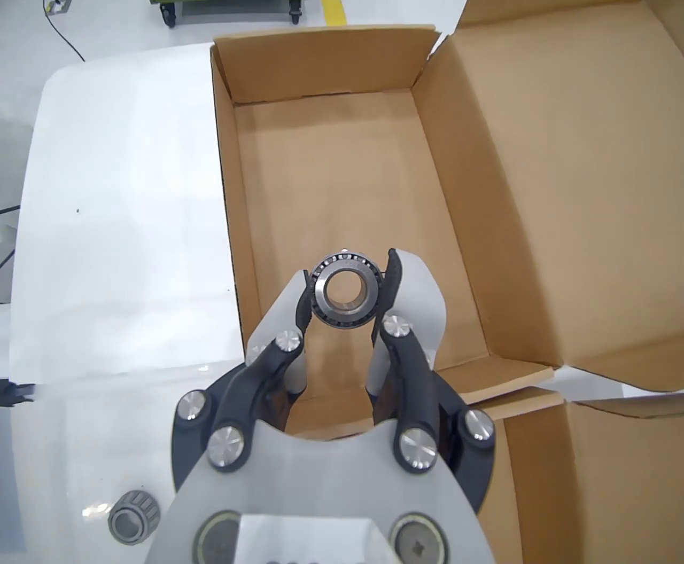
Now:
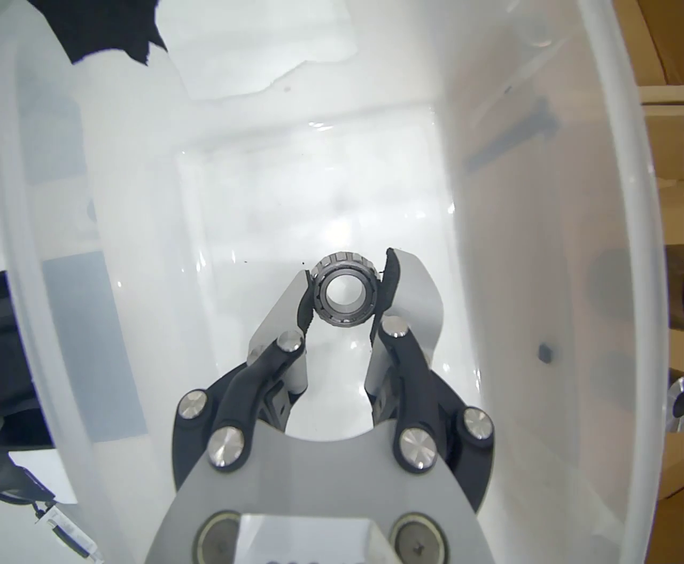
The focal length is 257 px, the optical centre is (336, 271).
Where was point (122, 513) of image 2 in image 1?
out of view
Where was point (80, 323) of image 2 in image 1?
out of view
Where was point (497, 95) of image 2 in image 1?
hidden
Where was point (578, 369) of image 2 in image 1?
out of view
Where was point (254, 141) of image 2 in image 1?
[118, 388]
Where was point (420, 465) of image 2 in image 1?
on the gripper
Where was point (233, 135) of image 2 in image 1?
[104, 383]
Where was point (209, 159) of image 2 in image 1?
[86, 398]
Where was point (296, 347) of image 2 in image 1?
on the gripper
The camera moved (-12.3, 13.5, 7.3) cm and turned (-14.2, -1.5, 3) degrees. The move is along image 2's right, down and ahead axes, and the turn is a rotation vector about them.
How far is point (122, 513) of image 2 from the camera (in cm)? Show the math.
Match in image 1: out of view, so can't triangulate
Depth by eye ≈ 16.5 cm
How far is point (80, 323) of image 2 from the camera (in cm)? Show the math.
Match in image 1: out of view, so can't triangulate
Depth by eye ≈ 15.8 cm
